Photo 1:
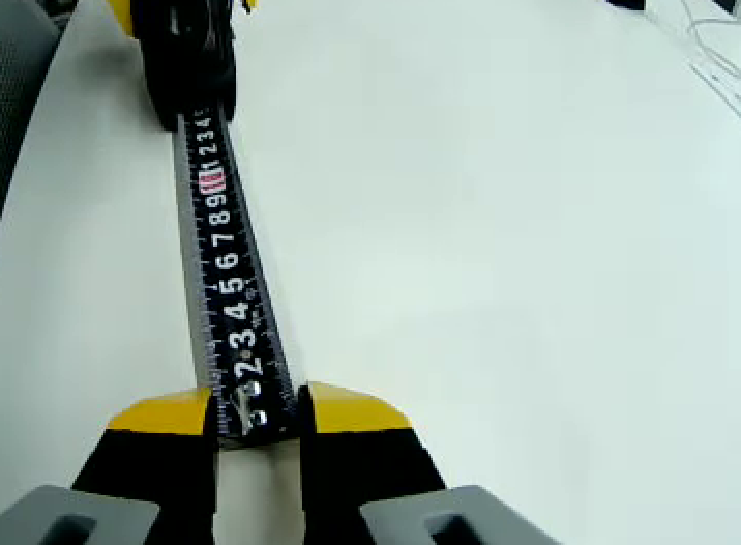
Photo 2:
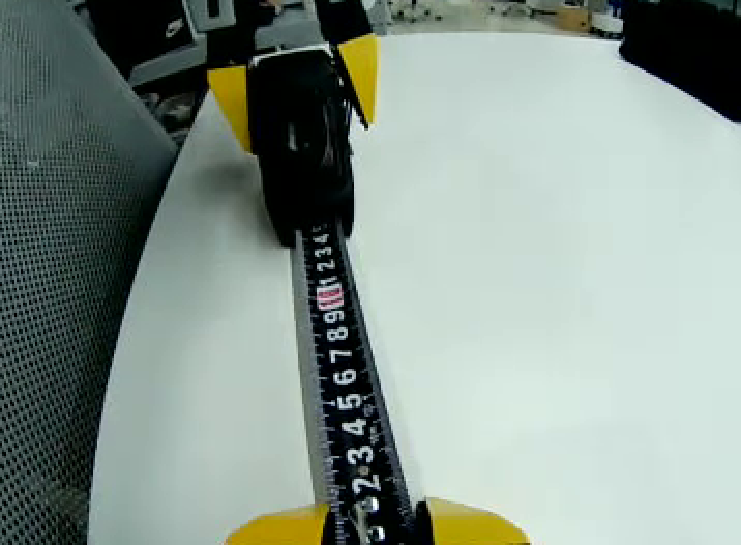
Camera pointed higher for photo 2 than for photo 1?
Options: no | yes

yes

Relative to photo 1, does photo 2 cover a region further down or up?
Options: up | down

up

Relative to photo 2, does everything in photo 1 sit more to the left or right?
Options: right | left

left

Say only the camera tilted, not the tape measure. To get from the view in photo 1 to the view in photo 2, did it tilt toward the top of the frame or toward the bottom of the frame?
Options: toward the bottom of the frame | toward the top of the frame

toward the top of the frame

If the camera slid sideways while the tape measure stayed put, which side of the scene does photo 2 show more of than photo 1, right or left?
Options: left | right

left

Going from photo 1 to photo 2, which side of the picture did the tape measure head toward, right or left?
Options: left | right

right

